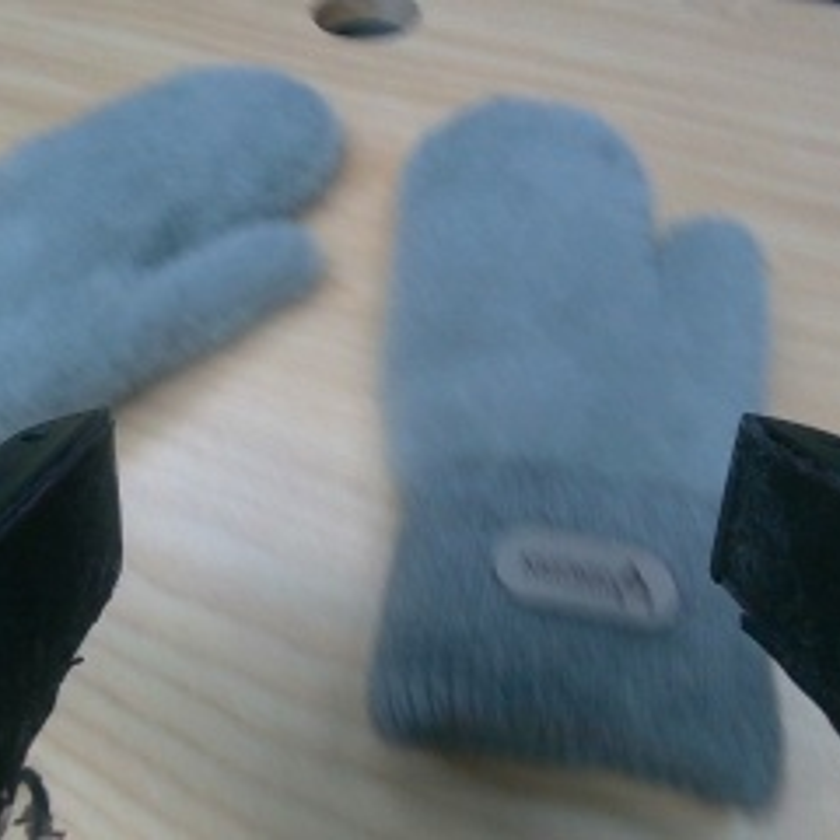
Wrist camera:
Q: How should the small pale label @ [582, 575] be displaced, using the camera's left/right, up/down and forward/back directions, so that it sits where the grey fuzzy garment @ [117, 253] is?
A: 4.6 inches to the left / 3.2 inches up / 2.6 inches forward
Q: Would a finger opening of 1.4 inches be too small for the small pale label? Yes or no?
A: No
